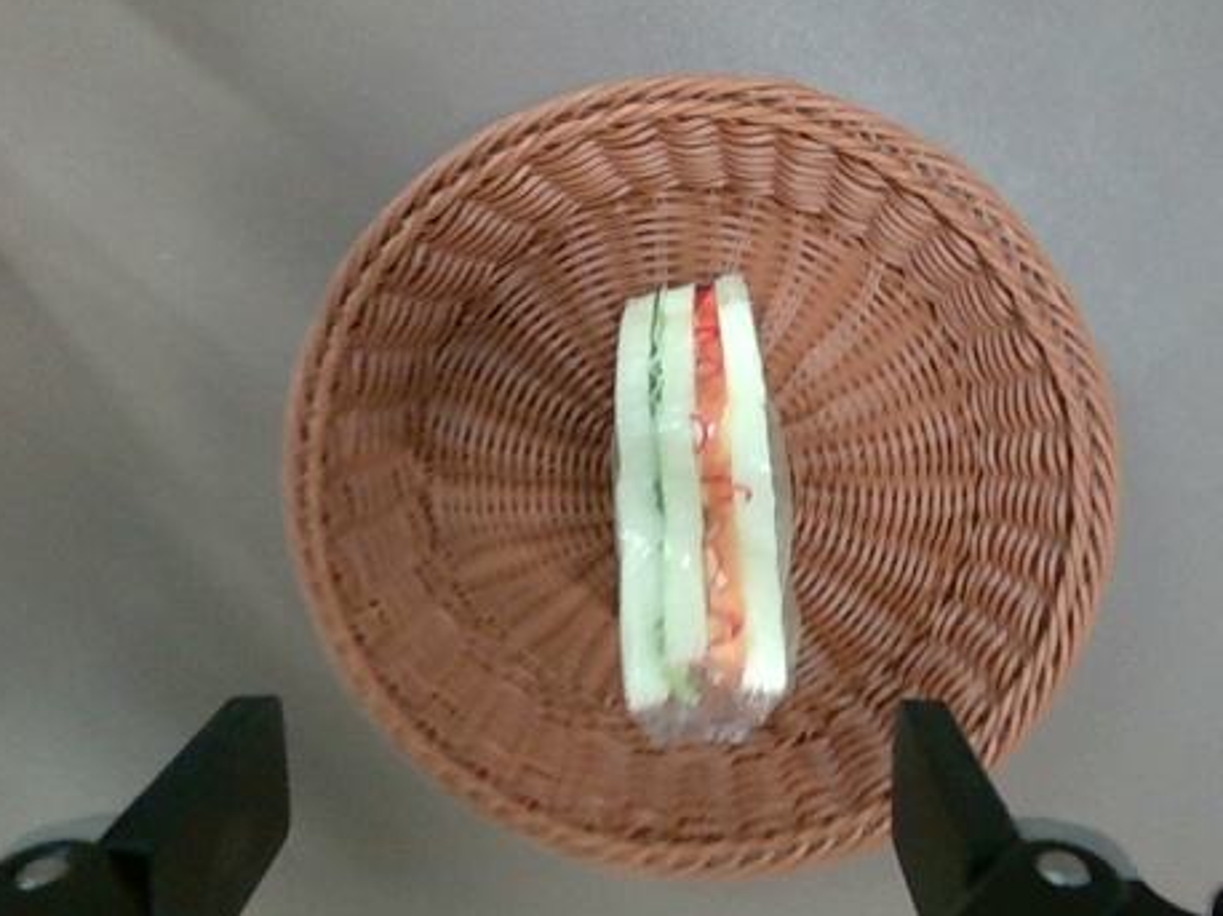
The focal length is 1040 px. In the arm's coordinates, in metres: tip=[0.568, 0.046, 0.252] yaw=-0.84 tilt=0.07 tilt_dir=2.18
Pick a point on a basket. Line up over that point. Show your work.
Basket: at (938, 388)
Going straight down, the gripper lands at: (671, 461)
Gap right in the image: about 0.097 m
Gap up in the image: about 0.012 m
Image right, in the arm's axes = (cos(yaw), sin(yaw)) = (cos(-0.84), sin(-0.84)) = (0.667, -0.745)
Image up, in the arm's axes = (-sin(yaw), cos(yaw)) = (0.745, 0.667)
Move = gap right * image right + gap up * image up = 0.097 * (0.667, -0.745) + 0.012 * (0.745, 0.667) = (0.074, -0.064) m
Target = tip + move = (0.568, 0.046) + (0.074, -0.064) = (0.642, -0.018) m
Distance to move = sqrt(0.074^2 + (-0.064)^2) = 0.098 m
Lined up before the move (within 0.02 m)? 0.098 >= 0.02, so no
